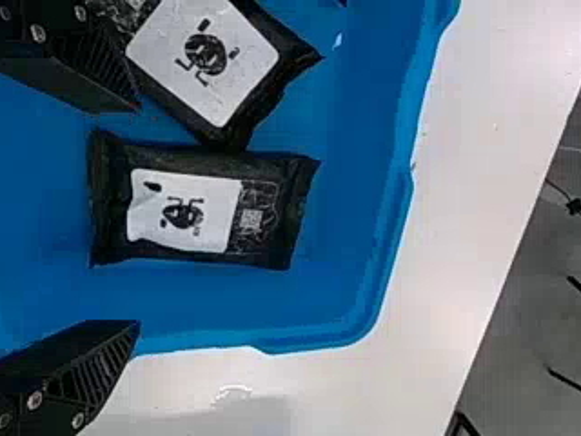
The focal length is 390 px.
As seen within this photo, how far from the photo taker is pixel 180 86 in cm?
21.3

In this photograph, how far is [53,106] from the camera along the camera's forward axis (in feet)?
0.727

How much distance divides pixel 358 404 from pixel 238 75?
360 mm

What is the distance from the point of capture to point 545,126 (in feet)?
1.087

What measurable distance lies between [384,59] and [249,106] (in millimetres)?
81

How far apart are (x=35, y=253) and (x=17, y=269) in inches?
0.55

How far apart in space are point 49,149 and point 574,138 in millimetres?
1595

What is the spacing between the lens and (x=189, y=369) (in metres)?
0.343

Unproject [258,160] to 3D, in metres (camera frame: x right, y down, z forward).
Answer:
(-0.020, -0.036, 0.248)

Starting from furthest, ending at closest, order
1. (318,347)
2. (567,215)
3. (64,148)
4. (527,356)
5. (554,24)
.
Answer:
(527,356), (567,215), (554,24), (318,347), (64,148)

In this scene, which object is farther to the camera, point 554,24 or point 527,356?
point 527,356

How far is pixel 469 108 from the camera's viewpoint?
0.305m

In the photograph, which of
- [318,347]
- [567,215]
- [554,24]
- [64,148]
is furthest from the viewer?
[567,215]

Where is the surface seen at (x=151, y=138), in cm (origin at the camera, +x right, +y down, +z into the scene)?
(-8.7, -5.0, 24.5)

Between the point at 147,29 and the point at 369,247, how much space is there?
17.5 cm

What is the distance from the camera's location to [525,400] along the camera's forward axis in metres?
1.951

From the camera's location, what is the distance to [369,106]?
0.239m

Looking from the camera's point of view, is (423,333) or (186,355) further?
(423,333)

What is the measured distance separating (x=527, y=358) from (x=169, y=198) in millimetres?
2056

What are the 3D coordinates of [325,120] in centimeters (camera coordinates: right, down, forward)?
(2.4, -6.7, 27.1)

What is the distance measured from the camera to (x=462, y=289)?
389mm

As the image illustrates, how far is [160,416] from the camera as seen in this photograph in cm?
35.6

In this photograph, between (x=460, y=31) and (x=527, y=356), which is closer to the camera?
(x=460, y=31)
